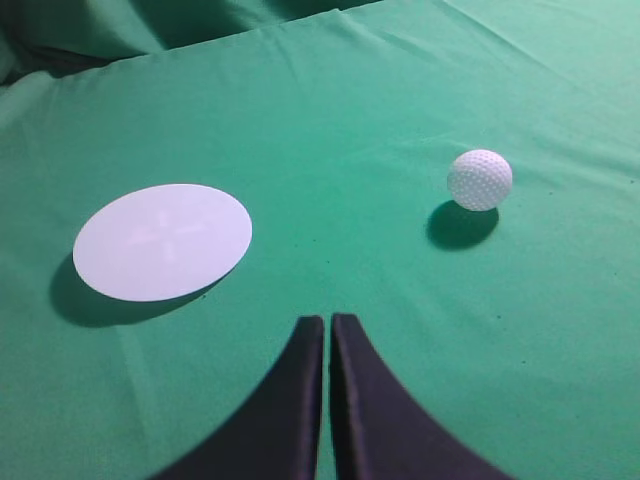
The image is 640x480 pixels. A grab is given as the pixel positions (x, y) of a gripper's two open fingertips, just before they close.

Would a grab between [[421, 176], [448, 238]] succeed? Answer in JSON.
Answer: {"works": false, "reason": "slips"}

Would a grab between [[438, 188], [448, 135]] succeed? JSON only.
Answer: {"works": false, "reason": "finger_hits_object"}

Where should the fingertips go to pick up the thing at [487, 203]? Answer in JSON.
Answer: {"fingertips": [[432, 197], [521, 210]]}

